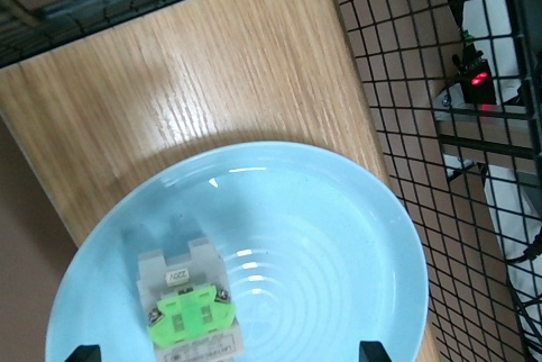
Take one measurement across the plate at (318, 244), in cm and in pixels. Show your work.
Actual size ≈ 17.7 cm
Opposite edges: (56, 297), (426, 297)
Size in the image = 426 - 56 = 370 px
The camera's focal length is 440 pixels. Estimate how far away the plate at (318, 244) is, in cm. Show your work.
Depth = focal length · actual size / size in the image = 440 · 17.7 / 370 = 21.0 cm
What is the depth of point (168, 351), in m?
0.176
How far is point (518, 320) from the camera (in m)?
0.510
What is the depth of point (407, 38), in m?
0.392
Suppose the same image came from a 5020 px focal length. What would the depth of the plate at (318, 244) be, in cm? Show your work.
Depth = focal length · actual size / size in the image = 5020 · 17.7 / 370 = 240.1 cm
